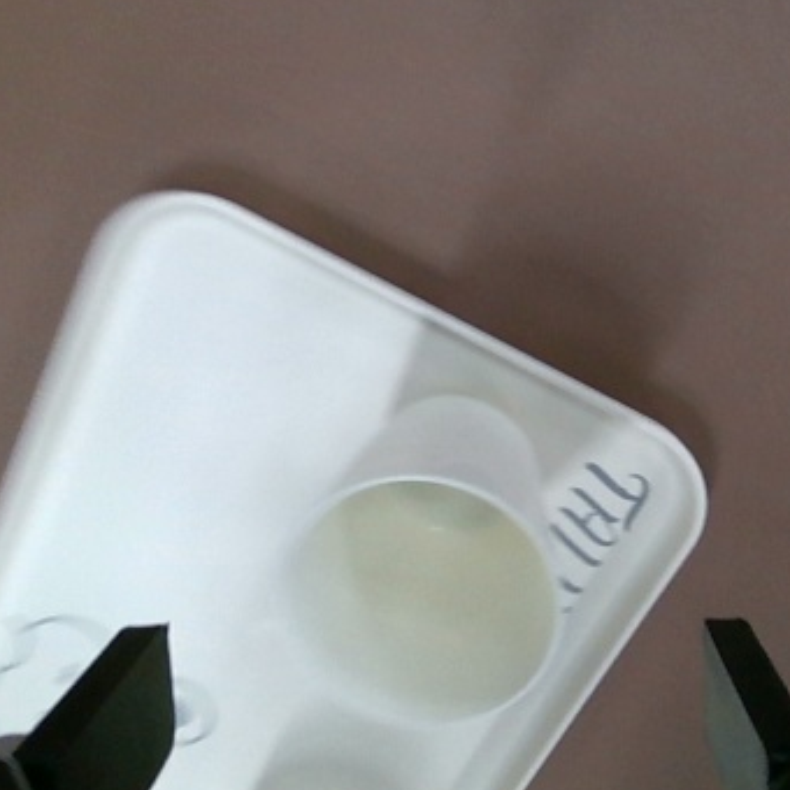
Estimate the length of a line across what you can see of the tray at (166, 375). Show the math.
Physical span ≈ 22.7 cm
Opposite edges: (4, 478), (584, 700)
Apparent span = √((584 − 4)² + (700 − 478)²) = 621 px
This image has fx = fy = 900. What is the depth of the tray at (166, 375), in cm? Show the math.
Distance = focal length × physical span / apparent span = 900 × 22.7 / 621 = 32.9 cm
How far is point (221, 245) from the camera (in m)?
0.297
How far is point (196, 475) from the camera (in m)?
0.324
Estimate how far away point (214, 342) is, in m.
0.307
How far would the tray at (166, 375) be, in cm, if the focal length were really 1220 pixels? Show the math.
Distance = focal length × physical span / apparent span = 1220 × 22.7 / 621 = 44.6 cm
